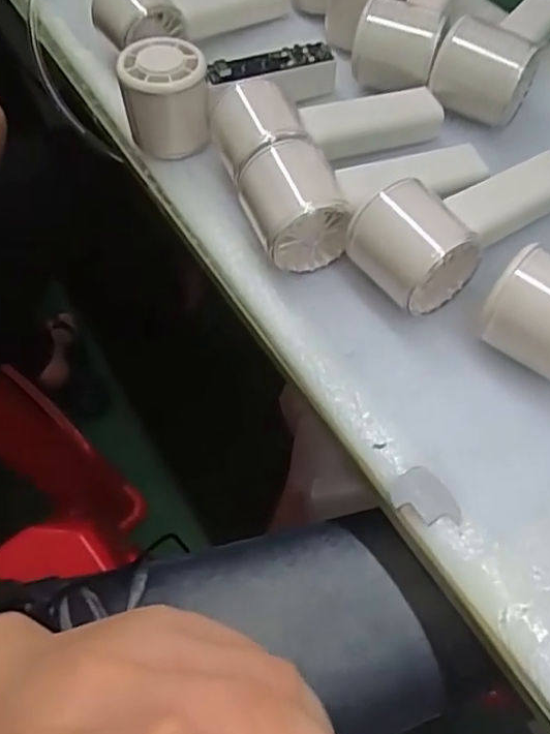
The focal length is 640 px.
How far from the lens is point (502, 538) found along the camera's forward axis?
29.7 centimetres

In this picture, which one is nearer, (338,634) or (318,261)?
(338,634)

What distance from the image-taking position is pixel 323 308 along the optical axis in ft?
1.232

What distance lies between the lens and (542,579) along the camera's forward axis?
0.286 meters

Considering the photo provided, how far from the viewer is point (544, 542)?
0.964ft

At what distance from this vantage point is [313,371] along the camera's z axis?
357 mm

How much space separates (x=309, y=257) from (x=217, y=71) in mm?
155

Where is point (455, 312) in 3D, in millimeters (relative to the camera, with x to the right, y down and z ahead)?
(104, -31, 363)

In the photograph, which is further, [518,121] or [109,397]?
[109,397]

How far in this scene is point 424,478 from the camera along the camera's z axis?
1.041 ft

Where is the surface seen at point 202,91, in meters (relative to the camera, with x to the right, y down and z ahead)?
(-0.048, -0.183, 0.429)

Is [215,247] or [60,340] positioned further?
[60,340]

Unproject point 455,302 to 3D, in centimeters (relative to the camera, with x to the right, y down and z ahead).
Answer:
(10.6, -3.8, 36.8)

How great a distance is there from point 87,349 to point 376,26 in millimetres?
1063

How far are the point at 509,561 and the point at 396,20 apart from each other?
35.6 centimetres

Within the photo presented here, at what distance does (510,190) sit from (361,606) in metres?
0.258

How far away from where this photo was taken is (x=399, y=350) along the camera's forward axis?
13.89 inches

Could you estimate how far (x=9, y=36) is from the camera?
90.9 centimetres

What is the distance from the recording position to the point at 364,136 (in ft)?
1.369

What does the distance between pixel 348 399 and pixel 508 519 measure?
0.099 m

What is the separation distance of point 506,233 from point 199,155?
0.219m

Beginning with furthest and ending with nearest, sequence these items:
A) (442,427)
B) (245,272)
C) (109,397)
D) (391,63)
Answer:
(109,397) > (391,63) > (245,272) > (442,427)

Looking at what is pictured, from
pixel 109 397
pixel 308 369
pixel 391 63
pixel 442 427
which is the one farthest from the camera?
pixel 109 397
